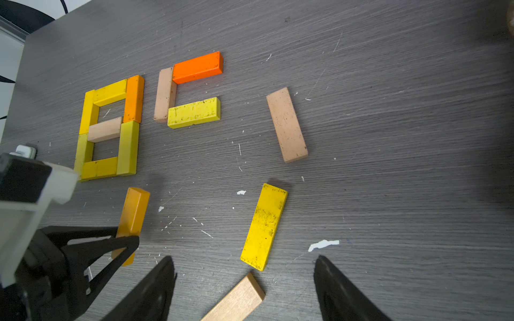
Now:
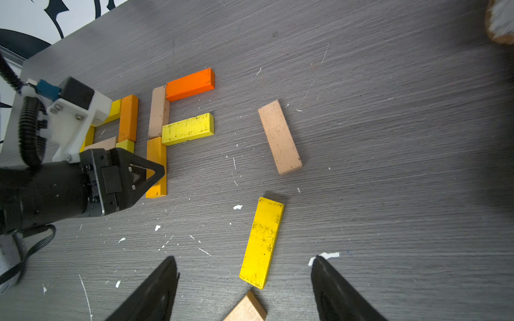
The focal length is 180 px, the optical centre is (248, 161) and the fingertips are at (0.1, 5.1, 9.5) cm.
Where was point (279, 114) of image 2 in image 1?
[288, 102]
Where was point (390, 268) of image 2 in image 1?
[388, 257]
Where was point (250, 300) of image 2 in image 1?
[250, 280]
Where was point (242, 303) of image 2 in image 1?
[241, 283]
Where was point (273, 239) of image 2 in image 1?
[275, 224]
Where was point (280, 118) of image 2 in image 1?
[288, 106]
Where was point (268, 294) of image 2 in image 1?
[267, 276]
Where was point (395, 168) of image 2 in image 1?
[400, 161]
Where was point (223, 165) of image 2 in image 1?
[228, 150]
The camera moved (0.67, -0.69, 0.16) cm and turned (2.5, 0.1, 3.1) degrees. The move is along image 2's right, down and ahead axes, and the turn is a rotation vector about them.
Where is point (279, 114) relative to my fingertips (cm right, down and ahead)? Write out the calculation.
Match in image 1: (288, 102)
Lens distortion: small
Without the rotation = (288, 102) rotated by (-2.5, -0.1, -3.1) degrees = (284, 109)
Shift in x = 284 − 279 = 5 px, too small to triangulate
Estimated depth ≈ 23.2 cm
Right of the camera ≈ 4.0 cm
Down from the camera ≈ -5.7 cm
Offset = (right, down, depth) − fingertips = (4.0, -5.7, 23.2) − (0.1, 5.1, 9.5) = (3.9, -10.8, 13.7) cm
Between the fingers? no
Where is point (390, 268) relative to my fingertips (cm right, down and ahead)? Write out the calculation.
Match in image 1: (388, 257)
Lens distortion: small
Without the rotation = (388, 257) rotated by (-2.5, -0.1, -3.1) degrees = (396, 259)
Shift in y = 259 − 268 = -9 px, too small to triangulate
Estimated depth ≈ 17.3 cm
Right of the camera ≈ 13.7 cm
Down from the camera ≈ 9.6 cm
Offset = (right, down, depth) − fingertips = (13.7, 9.6, 17.3) − (0.1, 5.1, 9.5) = (13.6, 4.5, 7.8) cm
Between the fingers? no
